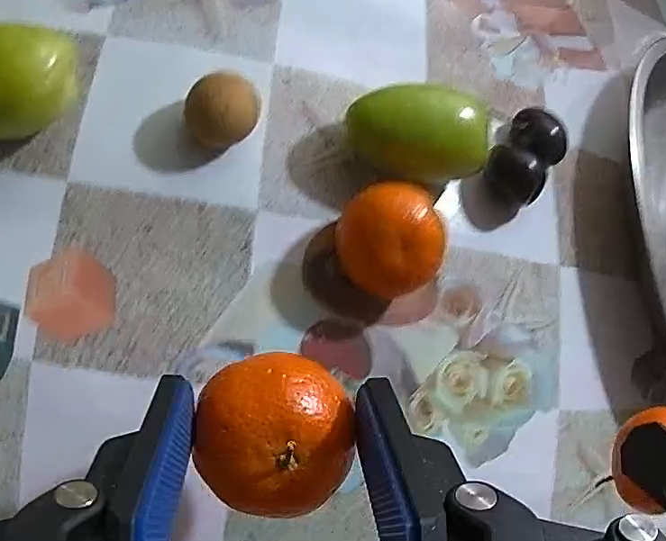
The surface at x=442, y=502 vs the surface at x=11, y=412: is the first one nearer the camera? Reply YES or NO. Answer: YES
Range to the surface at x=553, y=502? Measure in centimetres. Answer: 20.4
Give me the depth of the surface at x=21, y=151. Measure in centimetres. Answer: 16.5
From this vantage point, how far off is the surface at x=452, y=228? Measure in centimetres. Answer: 21.3
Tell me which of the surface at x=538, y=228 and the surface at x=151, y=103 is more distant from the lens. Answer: surface at x=538, y=228
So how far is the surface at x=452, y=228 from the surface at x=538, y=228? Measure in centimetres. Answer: 4.5
